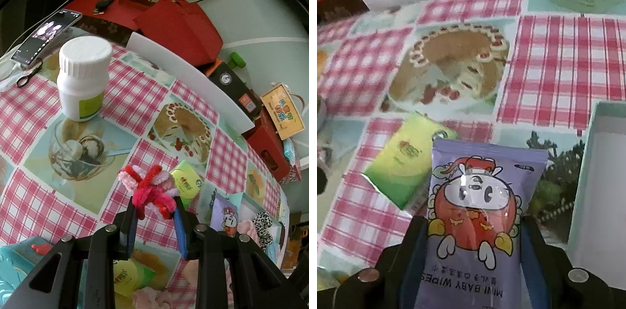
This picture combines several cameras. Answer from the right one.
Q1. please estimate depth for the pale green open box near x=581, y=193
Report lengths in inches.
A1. ~5.7 inches.

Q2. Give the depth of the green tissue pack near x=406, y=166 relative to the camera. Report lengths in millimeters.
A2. ~180 millimeters.

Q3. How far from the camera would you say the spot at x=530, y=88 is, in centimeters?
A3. ~20.8 centimeters.

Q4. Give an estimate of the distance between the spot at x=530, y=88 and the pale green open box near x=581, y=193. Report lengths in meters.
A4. ~0.098 meters.

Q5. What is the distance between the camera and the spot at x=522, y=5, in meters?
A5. ~0.252 meters.

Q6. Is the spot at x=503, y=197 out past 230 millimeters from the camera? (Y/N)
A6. N.

